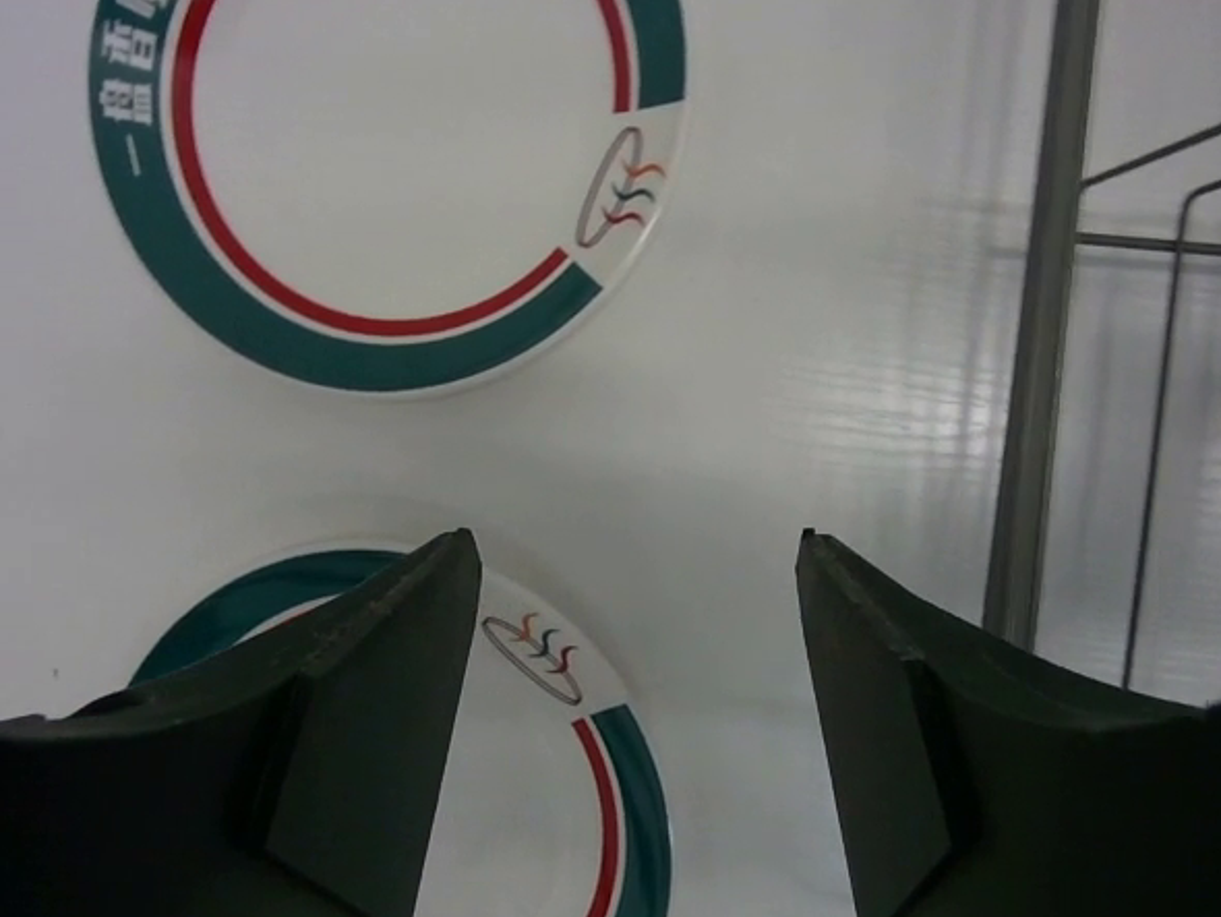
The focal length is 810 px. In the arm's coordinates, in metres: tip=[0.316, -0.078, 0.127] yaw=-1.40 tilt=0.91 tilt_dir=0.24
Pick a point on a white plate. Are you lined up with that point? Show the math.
White plate: at (383, 191)
Spot straight below the gripper: (677, 519)
Error right in the image ≈ -0.098 m
Error up in the image ≈ 0.110 m
Image right, in the arm's axes = (cos(yaw), sin(yaw)) = (cos(-1.40), sin(-1.40)) = (0.170, -0.985)
Image up, in the arm's axes = (-sin(yaw), cos(yaw)) = (0.985, 0.170)
Move = error right × image right + error up × image up = -0.098 × (0.170, -0.985) + 0.110 × (0.985, 0.170) = (0.092, 0.115) m
New position = tip + move = (0.316, -0.078) + (0.092, 0.115) = (0.408, 0.037) m
Distance to move = √(0.092² + 0.115²) = 0.147 m
Lined up (within 0.02 m)? 0.147 ≥ 0.02, so no
